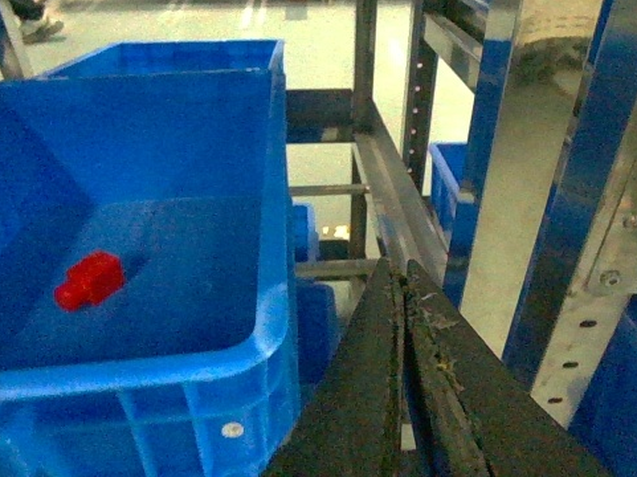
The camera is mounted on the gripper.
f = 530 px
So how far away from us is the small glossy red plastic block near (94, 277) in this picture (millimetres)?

It's 496 mm away.

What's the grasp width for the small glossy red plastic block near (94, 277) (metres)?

roughly 0.043 m

